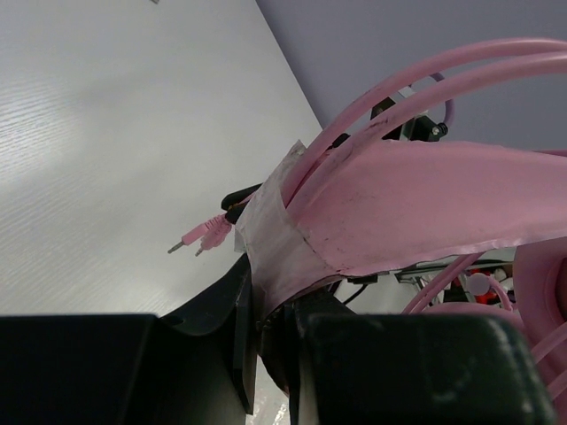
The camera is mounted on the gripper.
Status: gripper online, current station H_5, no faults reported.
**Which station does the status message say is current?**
H_5

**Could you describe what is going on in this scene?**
A black gripper is at the bottom of the view, close to a pink object with curved bands that looks like a headset. Pink plugs with metal tips, and some darker cables and small items, lie around it on a pale surface. A plain greyish-purple area fills the upper right.

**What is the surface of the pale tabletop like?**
Smooth, with faint streaky lines

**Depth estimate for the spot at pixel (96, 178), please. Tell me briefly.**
Somewhere near 38.3 centimetres.

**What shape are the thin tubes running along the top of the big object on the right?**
Curved, like arches

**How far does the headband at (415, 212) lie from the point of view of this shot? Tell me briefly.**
8.9 centimetres, roughly.

